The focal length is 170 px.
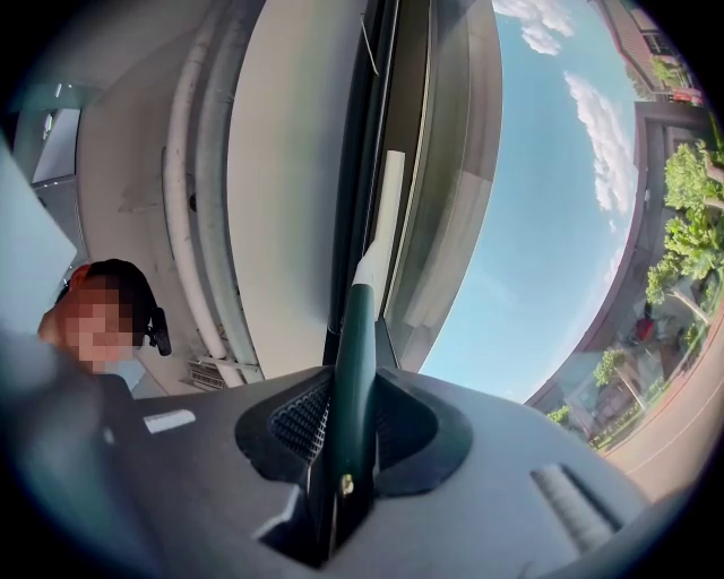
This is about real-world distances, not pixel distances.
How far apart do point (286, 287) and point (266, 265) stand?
2.88 inches

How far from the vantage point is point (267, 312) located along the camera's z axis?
0.434 metres

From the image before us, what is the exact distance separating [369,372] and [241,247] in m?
0.401

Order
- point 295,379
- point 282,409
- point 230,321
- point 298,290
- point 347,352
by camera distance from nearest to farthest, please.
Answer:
point 282,409 → point 295,379 → point 347,352 → point 298,290 → point 230,321

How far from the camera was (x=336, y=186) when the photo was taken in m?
0.307

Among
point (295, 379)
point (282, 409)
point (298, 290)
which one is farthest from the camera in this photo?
point (298, 290)

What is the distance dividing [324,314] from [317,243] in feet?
0.626

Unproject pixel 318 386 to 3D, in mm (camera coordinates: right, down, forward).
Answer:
(-24, 55, 85)

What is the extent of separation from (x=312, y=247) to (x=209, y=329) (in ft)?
2.954

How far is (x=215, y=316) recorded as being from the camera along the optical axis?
738 millimetres

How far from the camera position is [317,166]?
28.5 cm

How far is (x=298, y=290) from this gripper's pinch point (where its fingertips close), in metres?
0.339

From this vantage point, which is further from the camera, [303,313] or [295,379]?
[303,313]

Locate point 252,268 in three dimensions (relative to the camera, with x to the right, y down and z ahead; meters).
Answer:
(-0.261, -0.042, 0.372)

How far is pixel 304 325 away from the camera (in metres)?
0.461

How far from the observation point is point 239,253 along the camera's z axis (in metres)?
0.352

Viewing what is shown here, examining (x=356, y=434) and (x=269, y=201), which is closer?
(x=356, y=434)

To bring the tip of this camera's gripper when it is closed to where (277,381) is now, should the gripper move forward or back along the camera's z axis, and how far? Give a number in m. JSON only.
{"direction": "back", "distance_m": 0.028}

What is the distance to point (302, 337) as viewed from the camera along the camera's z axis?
1.584 ft

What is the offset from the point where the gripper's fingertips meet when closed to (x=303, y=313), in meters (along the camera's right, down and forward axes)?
(-0.148, 0.021, 0.336)

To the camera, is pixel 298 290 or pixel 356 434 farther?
pixel 298 290

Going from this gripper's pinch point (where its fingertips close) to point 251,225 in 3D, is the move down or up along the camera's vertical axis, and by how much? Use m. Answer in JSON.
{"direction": "up", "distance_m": 0.185}

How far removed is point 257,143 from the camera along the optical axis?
0.248 m

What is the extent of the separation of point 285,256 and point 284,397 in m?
0.349

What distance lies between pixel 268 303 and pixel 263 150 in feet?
1.169

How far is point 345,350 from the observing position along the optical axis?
0.106m

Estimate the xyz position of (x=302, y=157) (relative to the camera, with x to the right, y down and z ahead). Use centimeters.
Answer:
(-11.3, -24.6, 27.4)
